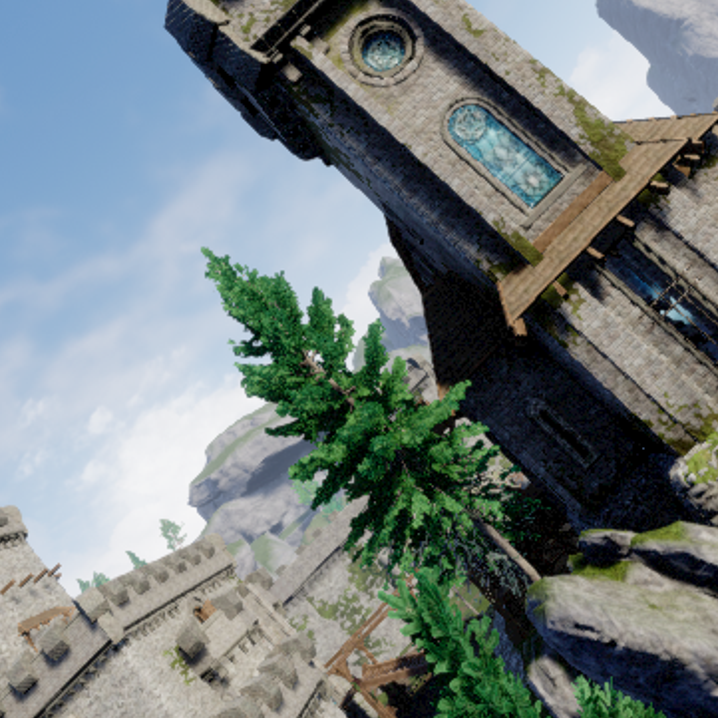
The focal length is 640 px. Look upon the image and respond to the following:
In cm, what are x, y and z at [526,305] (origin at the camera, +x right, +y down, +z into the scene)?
(456, -150, 1668)

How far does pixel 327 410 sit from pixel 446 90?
997 cm

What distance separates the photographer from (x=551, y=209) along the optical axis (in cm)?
1724

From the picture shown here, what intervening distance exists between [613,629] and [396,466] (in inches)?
274

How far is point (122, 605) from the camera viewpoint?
4962 centimetres

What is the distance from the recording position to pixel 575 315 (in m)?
16.7

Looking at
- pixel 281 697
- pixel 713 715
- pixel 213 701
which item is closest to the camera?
pixel 713 715

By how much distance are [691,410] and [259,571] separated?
49501 millimetres

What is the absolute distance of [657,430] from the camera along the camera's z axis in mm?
16268

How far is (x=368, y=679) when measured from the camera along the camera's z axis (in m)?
52.2

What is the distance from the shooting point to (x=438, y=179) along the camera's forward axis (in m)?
17.7

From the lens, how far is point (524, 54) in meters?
17.9

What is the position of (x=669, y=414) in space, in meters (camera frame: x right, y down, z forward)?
(8.18, 1.41, 16.06)

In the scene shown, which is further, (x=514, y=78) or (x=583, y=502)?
(x=583, y=502)

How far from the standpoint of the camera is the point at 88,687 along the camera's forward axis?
47430mm

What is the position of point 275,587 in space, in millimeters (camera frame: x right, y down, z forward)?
(-9408, 26932, 80930)

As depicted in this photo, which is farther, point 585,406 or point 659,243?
point 585,406

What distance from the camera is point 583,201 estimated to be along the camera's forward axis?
17.0 metres

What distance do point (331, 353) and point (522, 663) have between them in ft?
89.9

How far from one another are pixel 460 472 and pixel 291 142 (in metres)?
14.1

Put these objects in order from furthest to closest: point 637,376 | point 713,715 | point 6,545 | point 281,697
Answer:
point 6,545 > point 281,697 > point 637,376 > point 713,715

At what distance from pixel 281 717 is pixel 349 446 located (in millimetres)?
29624

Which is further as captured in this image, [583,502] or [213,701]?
[213,701]
